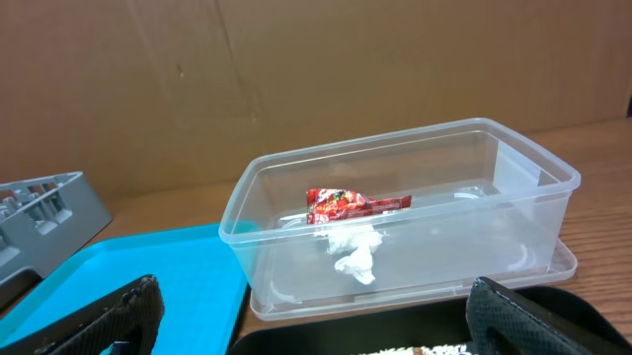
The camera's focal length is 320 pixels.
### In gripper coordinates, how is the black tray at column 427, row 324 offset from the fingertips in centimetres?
right: 9.0 / down: 14.2 / forward: 11.0

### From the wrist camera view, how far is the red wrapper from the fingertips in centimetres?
32.1

